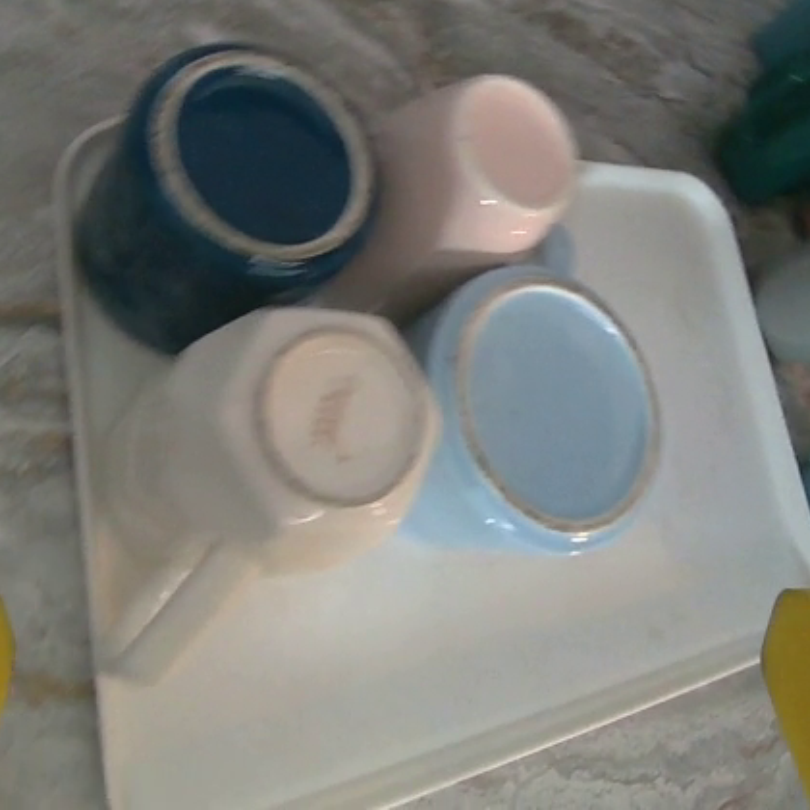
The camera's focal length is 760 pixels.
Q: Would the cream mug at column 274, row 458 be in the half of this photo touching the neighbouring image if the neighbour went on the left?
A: yes
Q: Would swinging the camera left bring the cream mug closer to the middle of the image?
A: yes
